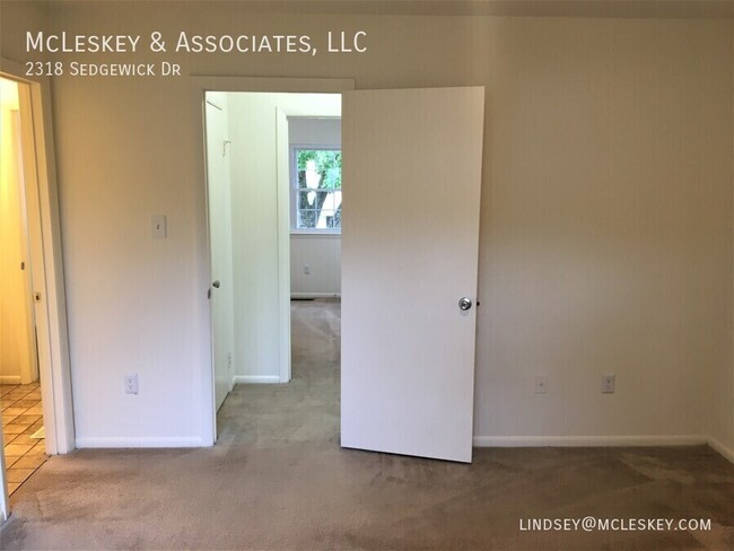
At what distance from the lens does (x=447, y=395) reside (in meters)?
2.94

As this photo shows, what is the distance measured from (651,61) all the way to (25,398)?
4387 mm

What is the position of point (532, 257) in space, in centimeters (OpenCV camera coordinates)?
(89, -9, 301)

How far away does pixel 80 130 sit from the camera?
2.86m

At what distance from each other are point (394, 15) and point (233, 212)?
1832mm

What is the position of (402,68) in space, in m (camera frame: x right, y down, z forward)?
(0.18, -1.07, 2.87)

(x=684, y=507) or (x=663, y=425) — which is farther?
(x=663, y=425)

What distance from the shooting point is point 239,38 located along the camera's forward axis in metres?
2.83

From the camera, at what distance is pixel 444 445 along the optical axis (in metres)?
2.96

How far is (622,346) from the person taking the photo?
3.10 metres

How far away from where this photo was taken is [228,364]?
13.0 feet

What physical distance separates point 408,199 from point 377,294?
1.70 ft

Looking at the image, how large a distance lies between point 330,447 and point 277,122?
2.24 meters

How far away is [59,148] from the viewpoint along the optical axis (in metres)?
2.87

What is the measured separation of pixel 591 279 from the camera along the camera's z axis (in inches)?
120

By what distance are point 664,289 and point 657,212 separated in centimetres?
42

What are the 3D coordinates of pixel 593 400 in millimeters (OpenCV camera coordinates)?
(1273, 701, 3133)

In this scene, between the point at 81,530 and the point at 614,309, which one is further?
the point at 614,309

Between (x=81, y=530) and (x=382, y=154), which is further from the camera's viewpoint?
(x=382, y=154)

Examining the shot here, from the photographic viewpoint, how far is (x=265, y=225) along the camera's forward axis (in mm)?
4012

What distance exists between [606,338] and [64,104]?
3.12 m
